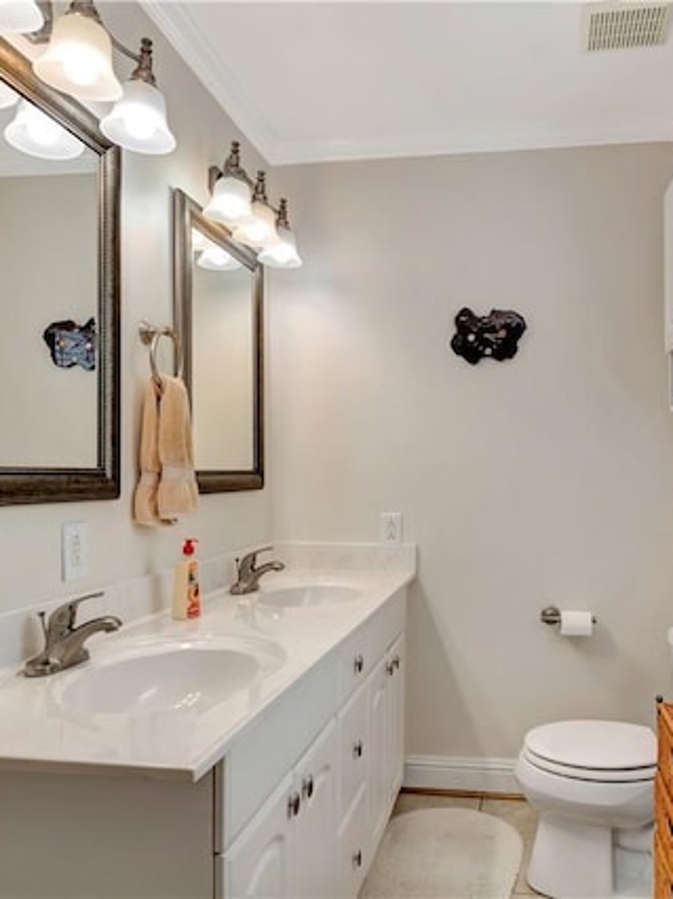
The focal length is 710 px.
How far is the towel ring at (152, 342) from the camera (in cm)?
186.6
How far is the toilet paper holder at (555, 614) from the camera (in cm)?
261.5
